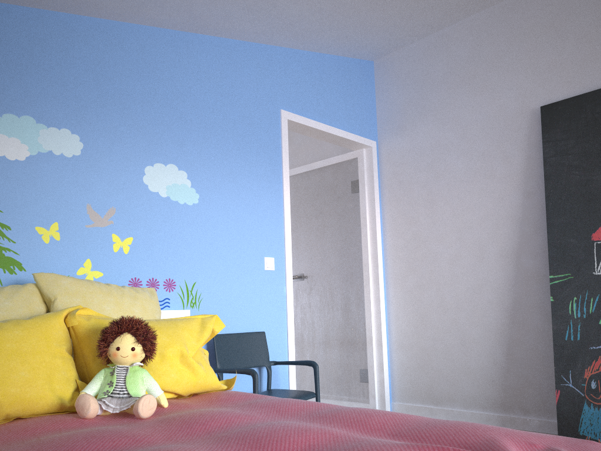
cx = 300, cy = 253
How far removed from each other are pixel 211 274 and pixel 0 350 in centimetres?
144

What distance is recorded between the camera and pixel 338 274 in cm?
427

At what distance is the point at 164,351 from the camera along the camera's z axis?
6.20 feet

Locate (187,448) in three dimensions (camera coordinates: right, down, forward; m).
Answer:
(-0.25, 0.43, 1.15)

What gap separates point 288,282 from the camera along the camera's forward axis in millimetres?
3340

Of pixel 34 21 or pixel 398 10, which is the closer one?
pixel 34 21

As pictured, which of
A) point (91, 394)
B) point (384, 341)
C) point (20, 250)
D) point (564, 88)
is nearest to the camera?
point (91, 394)

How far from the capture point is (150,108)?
110 inches

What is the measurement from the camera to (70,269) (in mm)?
2399

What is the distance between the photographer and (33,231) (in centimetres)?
231

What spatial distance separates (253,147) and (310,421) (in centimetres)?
216

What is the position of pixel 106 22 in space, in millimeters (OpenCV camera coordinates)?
(-993, -1187, 2660)

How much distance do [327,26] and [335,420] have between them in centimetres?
270

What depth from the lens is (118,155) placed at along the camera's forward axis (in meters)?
2.62

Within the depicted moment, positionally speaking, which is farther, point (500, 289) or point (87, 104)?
point (500, 289)

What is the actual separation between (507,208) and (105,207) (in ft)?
8.13

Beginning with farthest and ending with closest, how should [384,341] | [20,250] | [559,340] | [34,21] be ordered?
[384,341], [559,340], [34,21], [20,250]

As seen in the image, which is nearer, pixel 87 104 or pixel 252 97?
pixel 87 104

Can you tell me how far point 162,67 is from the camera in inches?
113

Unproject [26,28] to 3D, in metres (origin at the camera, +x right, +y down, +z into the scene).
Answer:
(-1.25, -1.03, 2.38)

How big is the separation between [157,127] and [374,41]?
1.88 metres

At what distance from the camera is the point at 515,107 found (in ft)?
11.2

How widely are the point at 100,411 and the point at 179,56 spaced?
2.10 metres
